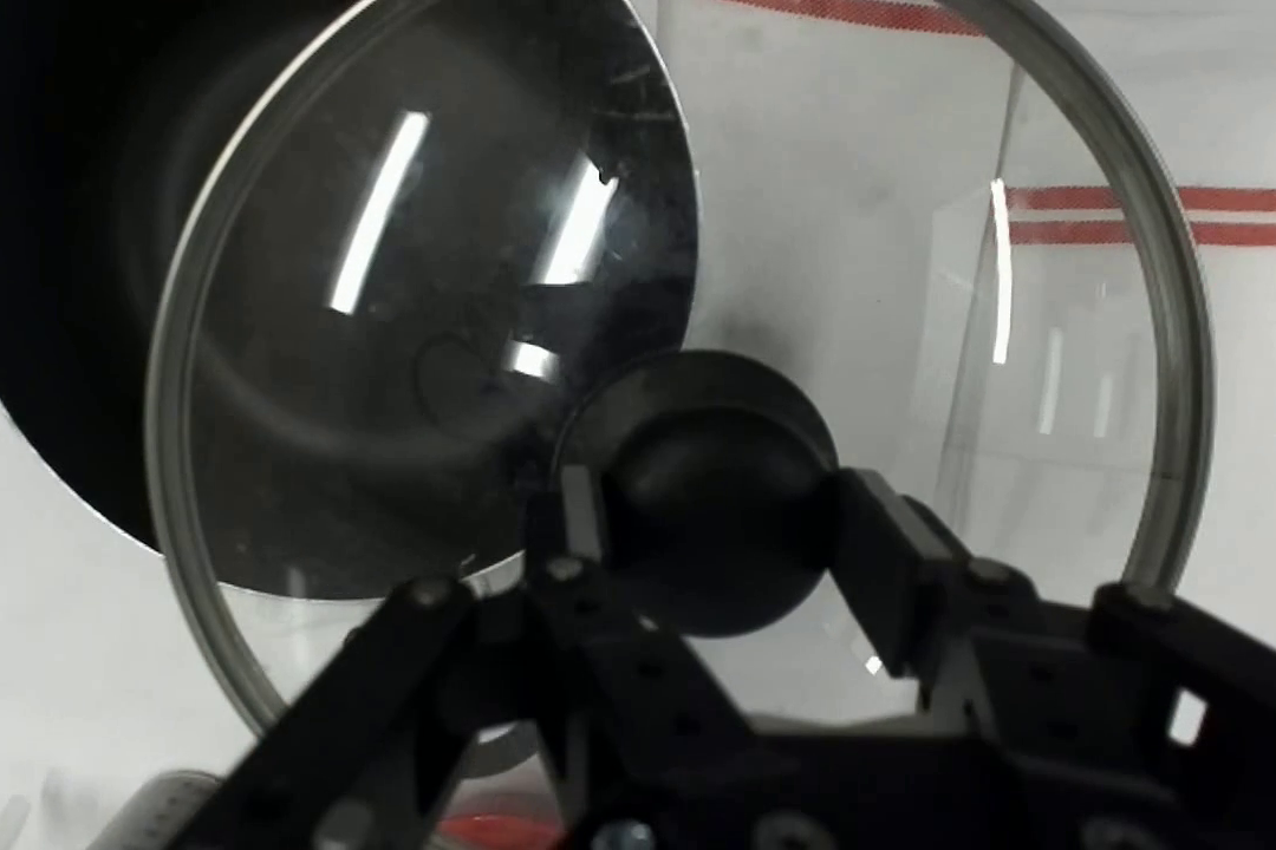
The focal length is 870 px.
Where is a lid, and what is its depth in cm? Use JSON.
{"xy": [878, 257], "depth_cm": 38.0}
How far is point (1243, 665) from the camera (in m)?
0.107
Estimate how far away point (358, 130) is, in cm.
20.1
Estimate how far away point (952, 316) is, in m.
0.386
